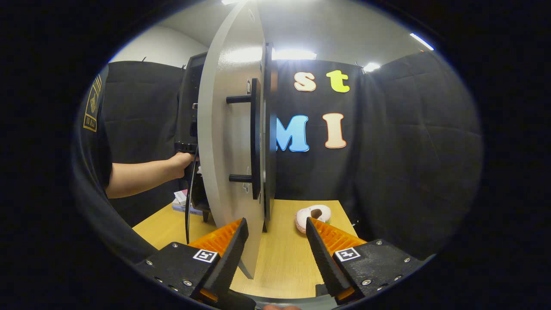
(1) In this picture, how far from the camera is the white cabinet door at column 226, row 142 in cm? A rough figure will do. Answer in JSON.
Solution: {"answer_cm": 13}
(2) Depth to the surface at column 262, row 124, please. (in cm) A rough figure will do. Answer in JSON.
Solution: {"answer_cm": 42}
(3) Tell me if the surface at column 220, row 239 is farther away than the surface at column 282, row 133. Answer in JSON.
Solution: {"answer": false}
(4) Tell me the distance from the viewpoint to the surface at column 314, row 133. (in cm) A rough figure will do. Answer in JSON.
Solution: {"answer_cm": 96}
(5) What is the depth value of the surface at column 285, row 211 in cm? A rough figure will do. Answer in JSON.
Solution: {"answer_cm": 73}
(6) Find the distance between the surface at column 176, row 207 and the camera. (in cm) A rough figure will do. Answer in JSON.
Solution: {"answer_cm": 62}
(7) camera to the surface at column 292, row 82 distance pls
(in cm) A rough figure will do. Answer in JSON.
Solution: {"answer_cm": 101}
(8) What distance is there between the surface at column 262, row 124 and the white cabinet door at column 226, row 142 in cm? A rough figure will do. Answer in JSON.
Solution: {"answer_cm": 30}
